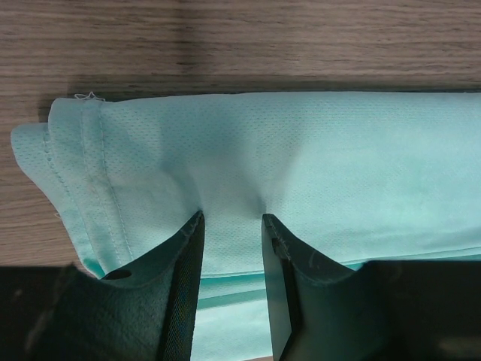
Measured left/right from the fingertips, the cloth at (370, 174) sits 7.0 centimetres right.
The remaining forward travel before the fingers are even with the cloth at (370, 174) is 1.7 centimetres.
